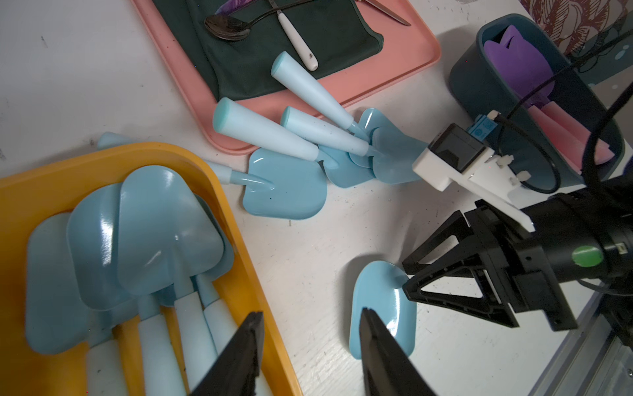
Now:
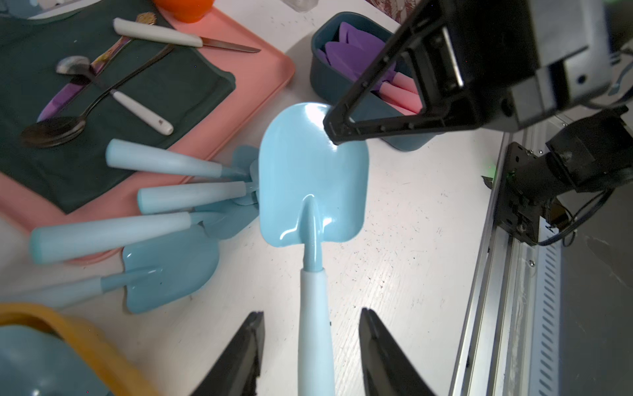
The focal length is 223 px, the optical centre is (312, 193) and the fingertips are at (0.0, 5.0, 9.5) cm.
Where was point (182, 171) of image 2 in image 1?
[322, 107]
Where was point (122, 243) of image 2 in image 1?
[267, 145]
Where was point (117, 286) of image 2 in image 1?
[239, 183]
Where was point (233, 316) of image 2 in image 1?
[320, 259]
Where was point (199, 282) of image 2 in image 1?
[303, 213]
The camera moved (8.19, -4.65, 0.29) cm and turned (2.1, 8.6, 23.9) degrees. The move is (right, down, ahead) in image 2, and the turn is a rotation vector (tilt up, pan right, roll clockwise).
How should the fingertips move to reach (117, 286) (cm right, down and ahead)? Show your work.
Same point in image 1: (239, 183)
Lens distortion: small
Corrected for the turn = (239, 183) rotated by (-2.1, -8.6, -23.9) degrees = (205, 230)
Parallax in x = 205 - 117 = 88 px
Pixels from centre = 205 - 312 = -107 px
Depth = (focal length × move right - pixels from centre × move ahead) / parallax = (223 × 8.19 - (-107) × 0.29) / 88 = (1826.37 - (-31.03)) / 88 = 1857.4 / 88 = 21.1 cm
Right of the camera ≈ -18.5 cm
Down from the camera ≈ 8.3 cm
Offset = (right, down, depth) - fingertips = (-18.5, 8.3, 21.1) - (0.0, 5.0, 9.5) = (-18.5, 3.3, 11.6) cm
Between the fingers? no
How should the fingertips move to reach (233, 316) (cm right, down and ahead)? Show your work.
Same point in image 1: (320, 259)
Lens distortion: small
Corrected for the turn = (320, 259) rotated by (-2.1, -8.6, -23.9) degrees = (315, 265)
Parallax in x = 315 - 233 = 82 px
Pixels from centre = 315 - 312 = 3 px
Depth = (focal length × move right - pixels from centre × move ahead) / parallax = (223 × 8.19 - 3 × 0.29) / 82 = (1826.37 - 0.87) / 82 = 1825.5 / 82 = 22.3 cm
Right of the camera ≈ -7.9 cm
Down from the camera ≈ 11.6 cm
Offset = (right, down, depth) - fingertips = (-7.9, 11.6, 22.3) - (0.0, 5.0, 9.5) = (-7.9, 6.6, 12.8) cm
Between the fingers? no
